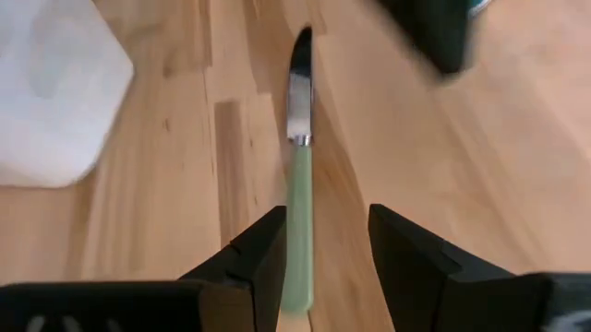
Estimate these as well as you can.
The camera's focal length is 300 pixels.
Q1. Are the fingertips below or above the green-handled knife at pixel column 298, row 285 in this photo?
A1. above

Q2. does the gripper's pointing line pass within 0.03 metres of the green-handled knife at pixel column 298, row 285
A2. nope

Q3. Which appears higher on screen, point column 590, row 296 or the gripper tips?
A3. the gripper tips

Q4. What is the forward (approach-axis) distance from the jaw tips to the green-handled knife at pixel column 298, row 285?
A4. roughly 33 millimetres

